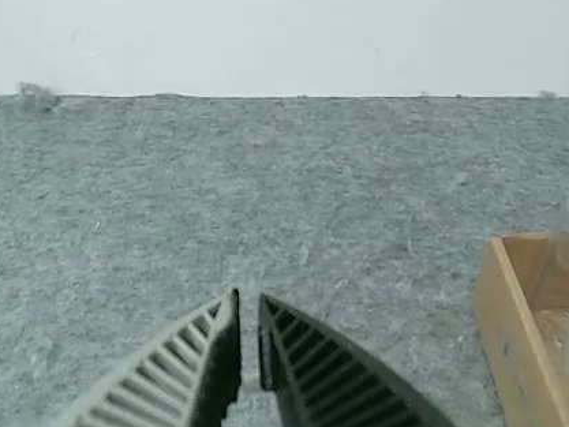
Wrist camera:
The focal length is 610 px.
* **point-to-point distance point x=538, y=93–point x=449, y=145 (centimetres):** 11.8
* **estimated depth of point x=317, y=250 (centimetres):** 31.2
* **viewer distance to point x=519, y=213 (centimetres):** 32.9
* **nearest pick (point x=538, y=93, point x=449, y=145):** point x=449, y=145
